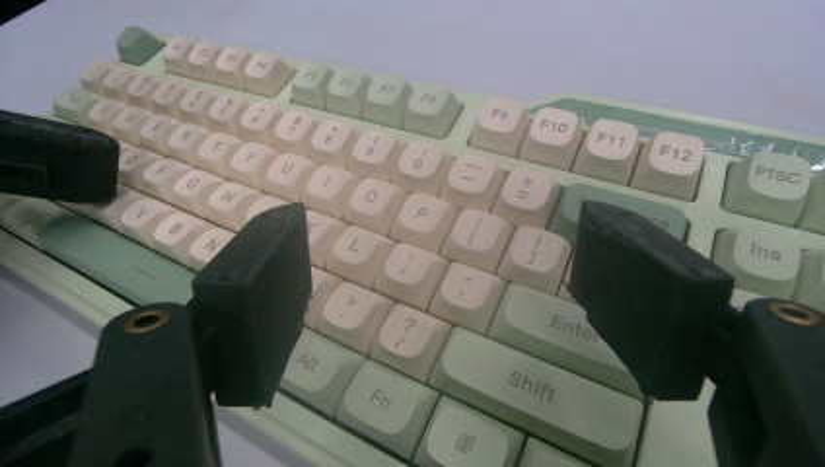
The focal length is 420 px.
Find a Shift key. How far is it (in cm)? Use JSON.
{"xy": [551, 403], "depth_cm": 10.1}
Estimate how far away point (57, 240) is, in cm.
15.9
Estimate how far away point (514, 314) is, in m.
0.114
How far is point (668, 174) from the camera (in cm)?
12.7
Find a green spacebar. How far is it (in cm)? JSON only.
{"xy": [121, 265], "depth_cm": 14.5}
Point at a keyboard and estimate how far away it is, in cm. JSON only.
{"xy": [454, 370], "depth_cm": 10.8}
